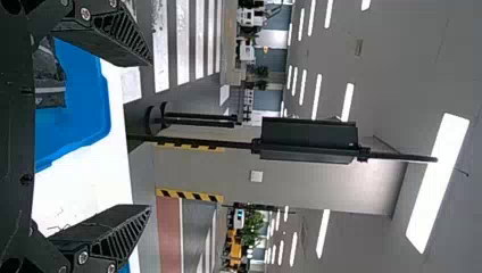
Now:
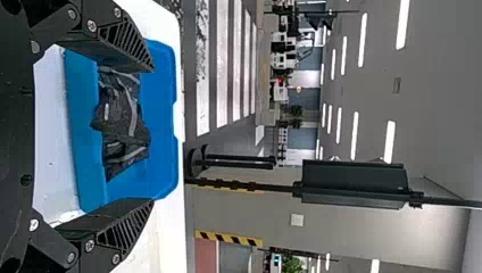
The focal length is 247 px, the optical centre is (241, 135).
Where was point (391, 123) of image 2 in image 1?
[350, 85]
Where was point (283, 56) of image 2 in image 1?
[251, 12]
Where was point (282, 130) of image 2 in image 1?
[248, 91]
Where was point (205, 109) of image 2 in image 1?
[164, 64]
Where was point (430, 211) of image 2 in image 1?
[374, 164]
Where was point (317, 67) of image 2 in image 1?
[286, 27]
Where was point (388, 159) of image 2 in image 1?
[344, 119]
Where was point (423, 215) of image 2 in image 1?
[368, 168]
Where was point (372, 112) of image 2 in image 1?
[334, 74]
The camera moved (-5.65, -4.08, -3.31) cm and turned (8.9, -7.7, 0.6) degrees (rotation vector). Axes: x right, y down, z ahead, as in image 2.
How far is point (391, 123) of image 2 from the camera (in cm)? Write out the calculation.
Match in image 1: (350, 85)
Lens distortion: small
Corrected for the turn = (350, 85) rotated by (-8.9, 7.7, -0.6) degrees = (389, 121)
Disparity in x = 389 - 391 = -2 px, too small to triangulate
Depth by eye ~ 403.3 cm
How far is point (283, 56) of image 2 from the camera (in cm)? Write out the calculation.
Match in image 1: (251, 12)
Lens distortion: small
Corrected for the turn = (251, 12) rotated by (-8.9, 7.7, -0.6) degrees = (282, 55)
Disparity in x = 282 - 283 = -1 px, too small to triangulate
Depth by eye ~ 909.0 cm
